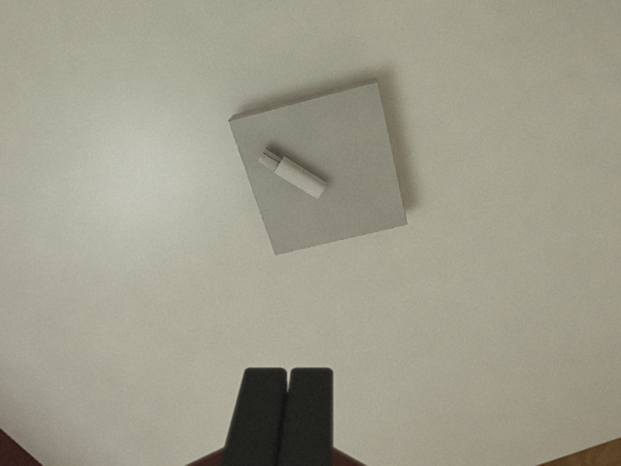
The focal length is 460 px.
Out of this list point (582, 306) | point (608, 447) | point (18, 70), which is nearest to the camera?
point (18, 70)

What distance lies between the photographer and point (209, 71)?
360 mm

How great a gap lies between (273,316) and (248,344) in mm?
42

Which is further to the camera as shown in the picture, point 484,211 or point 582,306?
point 582,306

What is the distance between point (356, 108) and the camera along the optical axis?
0.342 metres

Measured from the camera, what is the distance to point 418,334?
45.6cm

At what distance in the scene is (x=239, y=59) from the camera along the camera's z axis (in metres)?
0.355

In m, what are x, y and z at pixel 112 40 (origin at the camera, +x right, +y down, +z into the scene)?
(-0.147, -0.143, 0.354)

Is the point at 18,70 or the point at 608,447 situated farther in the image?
the point at 608,447

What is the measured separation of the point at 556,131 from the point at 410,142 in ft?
0.387

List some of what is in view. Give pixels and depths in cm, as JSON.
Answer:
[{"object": "box", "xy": [333, 153], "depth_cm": 35.8}, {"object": "plug", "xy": [292, 172], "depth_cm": 35.3}]

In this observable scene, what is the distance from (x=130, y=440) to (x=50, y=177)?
30.8 centimetres

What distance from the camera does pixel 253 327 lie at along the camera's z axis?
460 mm

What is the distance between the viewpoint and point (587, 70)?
1.133 ft

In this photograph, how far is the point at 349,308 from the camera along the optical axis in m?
0.446

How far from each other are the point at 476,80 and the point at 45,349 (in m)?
0.477

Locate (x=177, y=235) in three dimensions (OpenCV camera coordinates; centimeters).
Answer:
(-11.8, 0.2, 42.0)

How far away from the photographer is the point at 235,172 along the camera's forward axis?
15.47 inches
